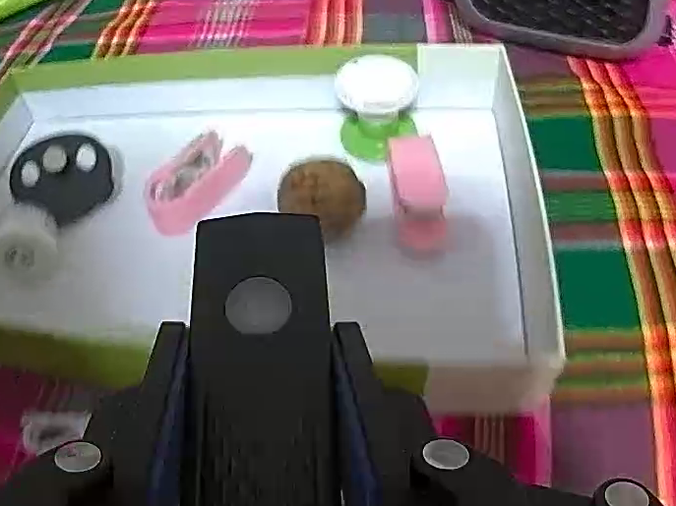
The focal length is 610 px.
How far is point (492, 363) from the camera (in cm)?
14.2
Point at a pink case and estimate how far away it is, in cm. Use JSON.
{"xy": [194, 183], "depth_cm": 24.2}
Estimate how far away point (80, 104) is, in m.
0.298
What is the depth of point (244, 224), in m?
0.126
